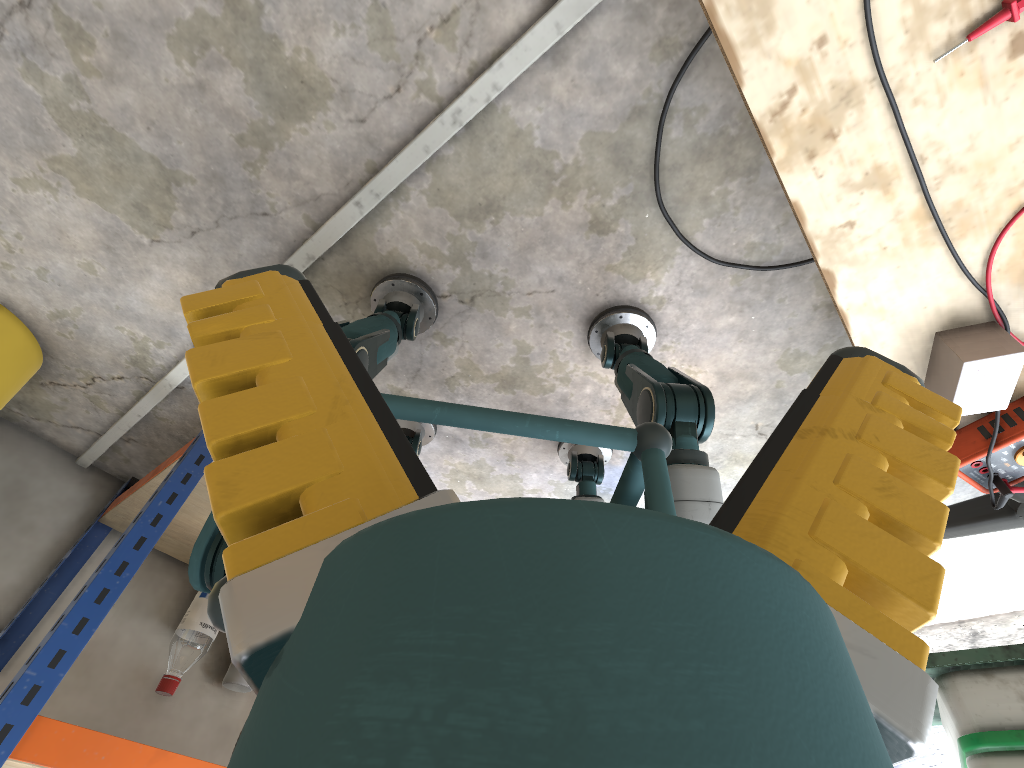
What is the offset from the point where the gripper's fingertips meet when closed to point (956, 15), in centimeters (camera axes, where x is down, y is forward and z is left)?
(-22.3, 18.9, -26.4)

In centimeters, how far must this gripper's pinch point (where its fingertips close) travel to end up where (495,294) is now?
59.7

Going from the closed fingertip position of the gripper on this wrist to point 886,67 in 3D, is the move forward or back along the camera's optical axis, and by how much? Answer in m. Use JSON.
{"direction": "forward", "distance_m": 0.210}

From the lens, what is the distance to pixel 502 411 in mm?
415

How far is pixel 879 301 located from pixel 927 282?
1.42 inches

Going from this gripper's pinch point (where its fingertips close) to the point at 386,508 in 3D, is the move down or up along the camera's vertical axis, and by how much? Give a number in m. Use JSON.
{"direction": "down", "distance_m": 0.022}

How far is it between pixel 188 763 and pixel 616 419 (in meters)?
0.766

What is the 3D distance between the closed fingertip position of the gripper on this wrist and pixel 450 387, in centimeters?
72.0

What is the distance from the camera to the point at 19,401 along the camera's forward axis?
3.121 feet

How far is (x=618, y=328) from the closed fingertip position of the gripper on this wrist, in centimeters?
58.7

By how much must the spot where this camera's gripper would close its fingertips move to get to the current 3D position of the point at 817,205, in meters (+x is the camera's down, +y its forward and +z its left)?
(-0.135, 0.272, -0.229)

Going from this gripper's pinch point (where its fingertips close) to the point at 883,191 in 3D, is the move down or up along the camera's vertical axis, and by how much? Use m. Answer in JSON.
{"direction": "up", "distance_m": 0.141}

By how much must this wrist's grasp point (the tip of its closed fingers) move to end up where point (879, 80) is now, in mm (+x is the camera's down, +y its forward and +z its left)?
(-198, 215, -236)

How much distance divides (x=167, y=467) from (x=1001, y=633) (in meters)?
1.916

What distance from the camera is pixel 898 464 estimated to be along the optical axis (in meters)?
0.080

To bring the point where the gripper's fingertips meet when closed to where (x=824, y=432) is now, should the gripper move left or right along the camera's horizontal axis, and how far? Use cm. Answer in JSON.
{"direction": "right", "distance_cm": 4.1}

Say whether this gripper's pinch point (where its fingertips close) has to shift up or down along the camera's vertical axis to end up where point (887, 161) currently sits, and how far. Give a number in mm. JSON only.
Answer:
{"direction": "up", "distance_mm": 158}

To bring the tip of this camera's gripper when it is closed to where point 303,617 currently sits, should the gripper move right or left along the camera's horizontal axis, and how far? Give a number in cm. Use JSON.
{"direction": "left", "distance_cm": 3.3}

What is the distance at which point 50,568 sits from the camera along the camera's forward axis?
951 millimetres

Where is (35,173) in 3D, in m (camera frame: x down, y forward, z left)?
(-0.273, 0.640, 0.617)
